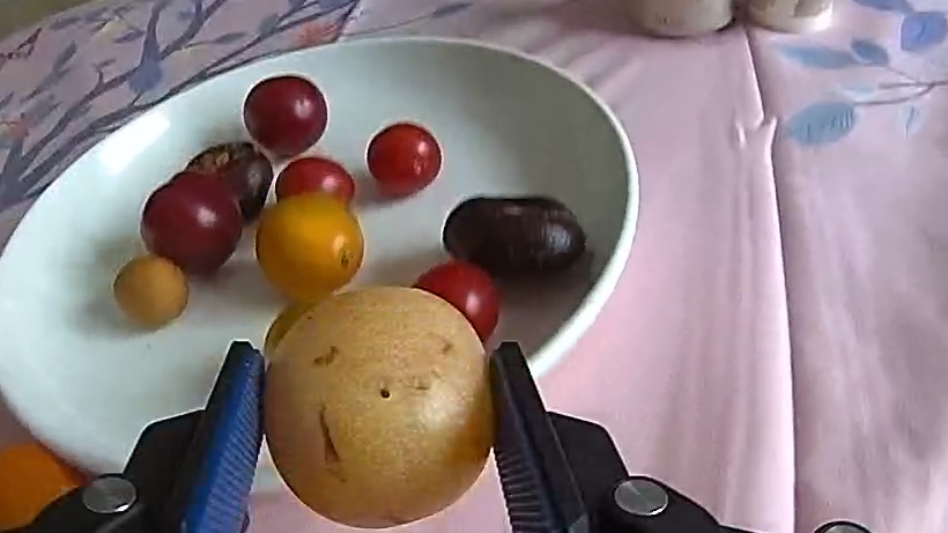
Hey, in this wrist-cam shot, is the pale yellow fruit at (376, 383) down or up from the white plate at (511, 121)? -> down
Does the white plate at (511, 121) have to move farther from or closer to the camera to get to the pale yellow fruit at (376, 383)? -> closer
Does the pale yellow fruit at (376, 383) come in wider than 0.9 in? -> yes
